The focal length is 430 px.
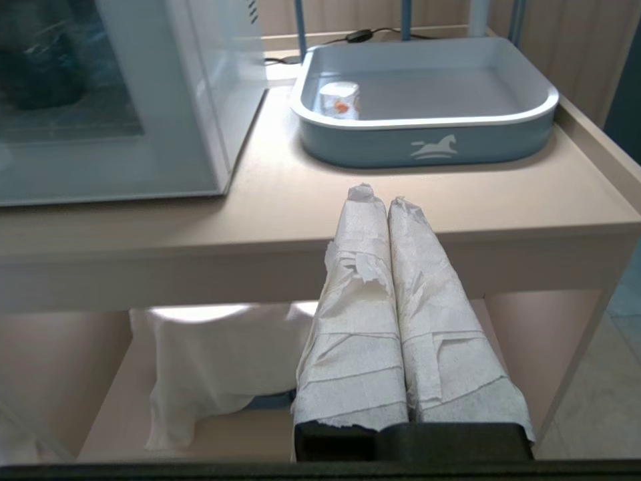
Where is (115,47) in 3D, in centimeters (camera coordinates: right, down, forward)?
(-18.4, -17.3, 40.1)

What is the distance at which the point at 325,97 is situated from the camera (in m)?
0.567

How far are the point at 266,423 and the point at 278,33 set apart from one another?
0.831 meters

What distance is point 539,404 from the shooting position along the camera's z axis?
0.695m

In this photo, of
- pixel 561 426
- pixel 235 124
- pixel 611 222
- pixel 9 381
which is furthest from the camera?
pixel 561 426

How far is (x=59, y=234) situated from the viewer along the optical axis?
0.483 m

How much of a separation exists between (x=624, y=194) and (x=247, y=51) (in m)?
0.504

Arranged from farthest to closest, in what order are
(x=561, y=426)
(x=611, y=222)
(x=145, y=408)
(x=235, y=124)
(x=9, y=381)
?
(x=561, y=426) → (x=145, y=408) → (x=9, y=381) → (x=235, y=124) → (x=611, y=222)

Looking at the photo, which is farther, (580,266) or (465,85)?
(465,85)

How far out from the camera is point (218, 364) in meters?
0.746

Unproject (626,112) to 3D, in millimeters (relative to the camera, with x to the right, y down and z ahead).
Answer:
(1290, -540, 1744)

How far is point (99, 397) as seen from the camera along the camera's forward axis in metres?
0.874

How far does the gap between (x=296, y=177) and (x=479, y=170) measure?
221 mm

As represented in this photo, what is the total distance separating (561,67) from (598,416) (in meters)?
0.938

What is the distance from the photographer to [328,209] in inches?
18.79

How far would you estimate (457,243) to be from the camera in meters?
0.438

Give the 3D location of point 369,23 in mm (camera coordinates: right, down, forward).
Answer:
(114, -505, 1004)

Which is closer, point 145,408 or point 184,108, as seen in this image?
point 184,108

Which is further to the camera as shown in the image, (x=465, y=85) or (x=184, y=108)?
(x=465, y=85)

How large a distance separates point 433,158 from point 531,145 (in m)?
0.124

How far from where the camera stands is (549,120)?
0.513 metres

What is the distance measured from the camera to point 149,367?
3.041ft

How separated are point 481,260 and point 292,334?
35.8 centimetres
